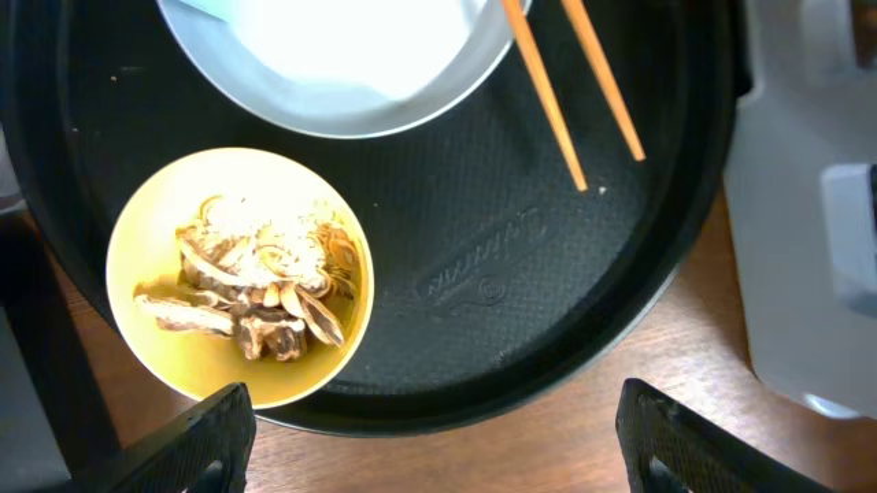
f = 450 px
Query: Does the end effector need a leftward or rightward shift to align with the shallow black tray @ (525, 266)?
Result: Right
Query: The shallow black tray — how far ahead of the fingertips along the approach axis?
Result: Approx. 15 cm
